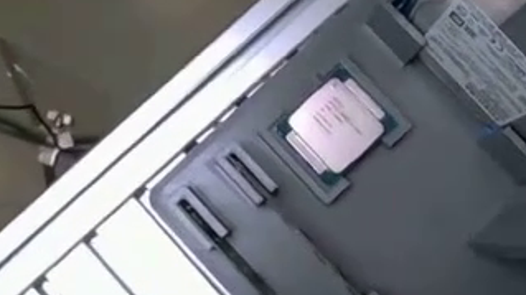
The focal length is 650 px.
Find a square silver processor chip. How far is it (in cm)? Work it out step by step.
Position in the image: (335, 127)
Edge pixels: (304, 158), (367, 95)
Apparent size = sqrt((367 - 304)**2 + (158 - 95)**2) = 89 px
Actual size ~ 4.9 cm
Distance from the camera = focal length * actual size / apparent size = 650 * 4.9 / 89 = 35.8 cm
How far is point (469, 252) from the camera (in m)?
0.360
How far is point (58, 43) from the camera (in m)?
1.241
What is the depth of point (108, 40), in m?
1.236
